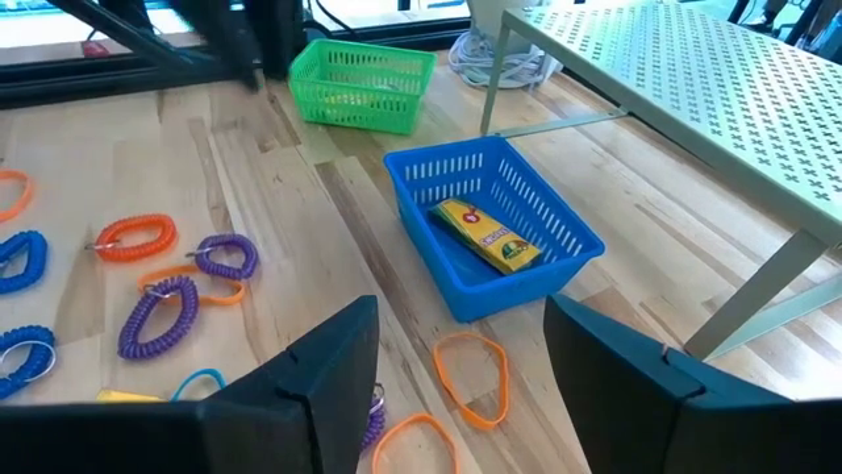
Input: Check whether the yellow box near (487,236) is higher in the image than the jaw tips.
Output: Yes.
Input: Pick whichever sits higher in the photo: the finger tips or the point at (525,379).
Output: The finger tips are higher in the photo.
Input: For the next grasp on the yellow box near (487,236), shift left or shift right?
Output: Right, I think.
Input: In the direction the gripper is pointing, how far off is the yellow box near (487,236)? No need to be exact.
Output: 23 cm.
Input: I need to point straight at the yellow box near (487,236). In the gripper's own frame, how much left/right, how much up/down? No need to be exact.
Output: Shift 4 cm right and 7 cm down.
